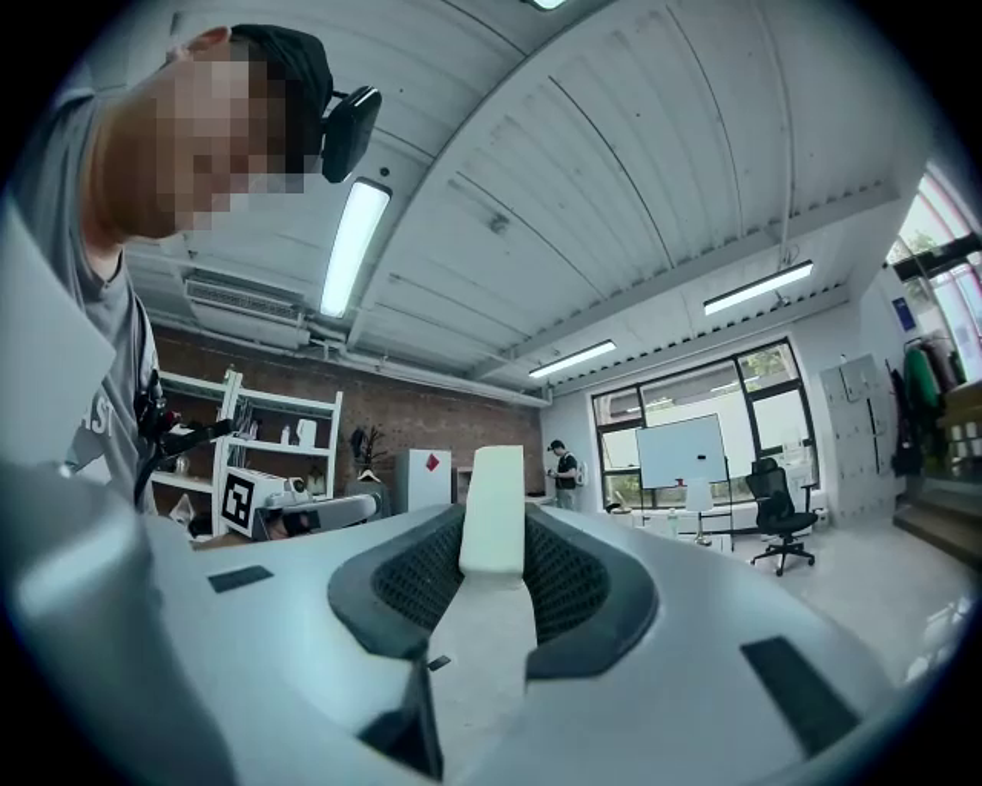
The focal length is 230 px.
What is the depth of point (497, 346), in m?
3.199
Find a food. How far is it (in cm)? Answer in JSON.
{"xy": [496, 508], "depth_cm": 9.1}
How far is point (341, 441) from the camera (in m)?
2.473
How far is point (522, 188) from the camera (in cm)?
118.0
